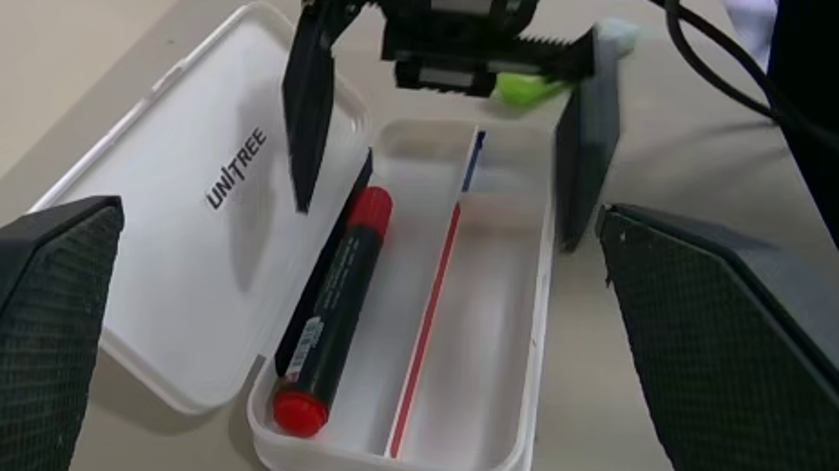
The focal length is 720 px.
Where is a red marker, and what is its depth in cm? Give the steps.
Location: (332, 317)
Endpoints: (315, 304), (358, 318)
Size in pixels = √((358 - 315)² + (318 - 304)²) = 45 px
Physical size ≈ 1.6 cm
Depth = focal length · physical size / size in pixels = 720 · 1.6 / 45 = 25.6 cm
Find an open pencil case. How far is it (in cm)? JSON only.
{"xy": [482, 464], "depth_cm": 21.1}
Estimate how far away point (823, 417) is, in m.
0.06
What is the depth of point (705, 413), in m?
0.08
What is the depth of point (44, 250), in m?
0.08
